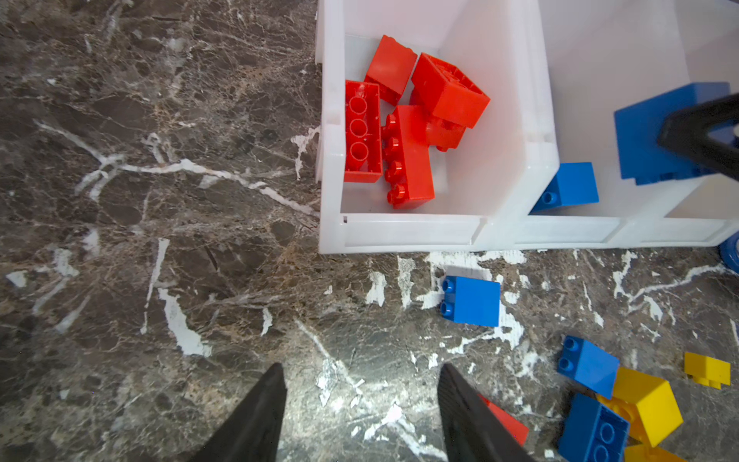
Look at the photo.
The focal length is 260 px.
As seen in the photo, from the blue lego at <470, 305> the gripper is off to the left.
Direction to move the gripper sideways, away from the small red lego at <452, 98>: left.
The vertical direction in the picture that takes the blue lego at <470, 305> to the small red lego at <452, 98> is up.
